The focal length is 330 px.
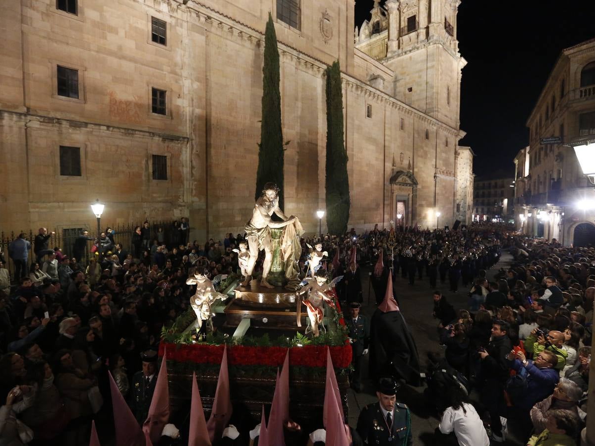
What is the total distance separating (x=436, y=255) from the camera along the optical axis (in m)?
15.3

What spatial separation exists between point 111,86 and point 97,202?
692 cm

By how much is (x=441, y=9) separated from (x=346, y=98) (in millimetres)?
19926

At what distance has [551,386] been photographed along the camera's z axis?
15.3 ft

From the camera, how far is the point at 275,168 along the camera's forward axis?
19.6 metres

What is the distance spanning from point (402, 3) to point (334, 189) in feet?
92.2

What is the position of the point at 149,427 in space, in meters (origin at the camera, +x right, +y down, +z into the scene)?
(-2.01, 2.78, 4.46)

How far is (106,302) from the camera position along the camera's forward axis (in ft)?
20.8

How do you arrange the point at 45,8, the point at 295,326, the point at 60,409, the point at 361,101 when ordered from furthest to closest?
the point at 361,101 > the point at 45,8 > the point at 295,326 > the point at 60,409

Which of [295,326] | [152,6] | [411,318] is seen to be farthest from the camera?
[152,6]

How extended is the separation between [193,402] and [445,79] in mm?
44169

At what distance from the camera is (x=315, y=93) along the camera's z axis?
24.9 meters

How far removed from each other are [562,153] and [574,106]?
3212mm

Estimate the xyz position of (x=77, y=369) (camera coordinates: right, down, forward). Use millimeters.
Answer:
(-3190, 2119, 4733)

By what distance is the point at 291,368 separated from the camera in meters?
5.41

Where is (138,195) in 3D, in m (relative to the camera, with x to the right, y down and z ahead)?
(-7.99, -1.39, 16.47)

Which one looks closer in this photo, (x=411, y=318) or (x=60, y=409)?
(x=60, y=409)

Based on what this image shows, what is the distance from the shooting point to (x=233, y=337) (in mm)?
5702

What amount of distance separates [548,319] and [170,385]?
22.4 feet

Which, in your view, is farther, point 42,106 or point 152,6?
point 152,6

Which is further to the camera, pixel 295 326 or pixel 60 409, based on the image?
pixel 295 326

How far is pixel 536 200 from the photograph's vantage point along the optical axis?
98.7 feet

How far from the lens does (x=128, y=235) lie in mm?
15988
